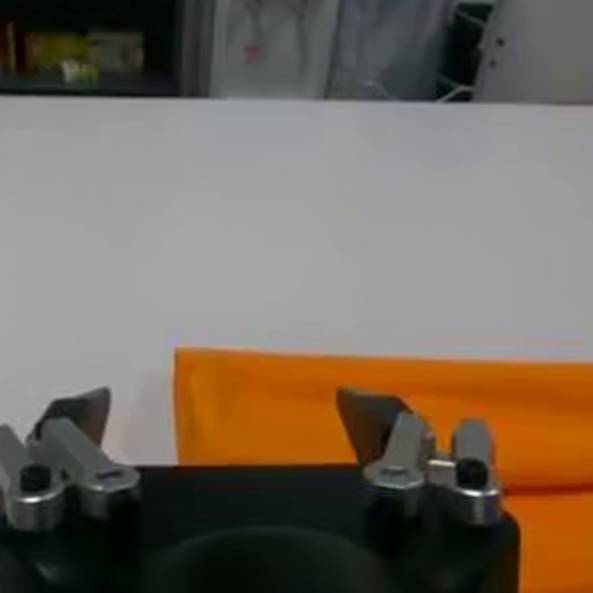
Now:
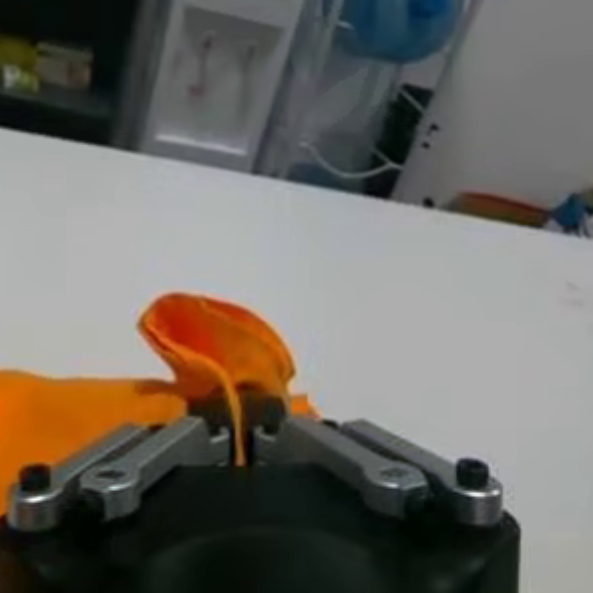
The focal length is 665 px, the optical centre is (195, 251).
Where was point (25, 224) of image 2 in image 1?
[191, 176]
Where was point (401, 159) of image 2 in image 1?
[470, 81]
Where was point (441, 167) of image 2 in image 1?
[509, 84]
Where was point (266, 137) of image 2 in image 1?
[329, 85]
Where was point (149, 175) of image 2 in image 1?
[281, 117]
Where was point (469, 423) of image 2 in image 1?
out of view
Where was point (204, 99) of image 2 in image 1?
[262, 57]
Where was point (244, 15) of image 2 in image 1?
out of view
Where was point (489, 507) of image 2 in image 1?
on the gripper
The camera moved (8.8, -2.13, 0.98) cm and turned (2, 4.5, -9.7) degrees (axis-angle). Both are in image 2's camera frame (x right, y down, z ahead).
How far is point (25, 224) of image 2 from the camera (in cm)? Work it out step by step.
Same point in image 1: (191, 176)
Lens distortion: small
Without the rotation = (191, 176) rotated by (-2, -4.5, 9.7) degrees = (150, 195)
Shift in x = 150 - 25 = 125 px
Pixels from centre = 150 - 195 = -45 px
Depth = (focal length * move right - pixels from centre * move ahead) / shift = (665 * 8.8 - (-45) * 0.98) / 125 = (5852 - (-44.1)) / 125 = 5896.1 / 125 = 47.2 cm
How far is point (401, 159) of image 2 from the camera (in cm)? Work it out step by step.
Same point in image 1: (470, 81)
Lens distortion: small
Without the rotation = (470, 81) rotated by (-2, -4.5, 9.7) degrees = (431, 153)
Shift in x = 431 - 401 = 30 px
Pixels from centre = 431 - 195 = 236 px
Depth = (focal length * move right - pixels from centre * move ahead) / shift = (665 * 8.8 - 236 * 0.98) / 30 = (5852 - 231.28) / 30 = 5620.72 / 30 = 187.4 cm
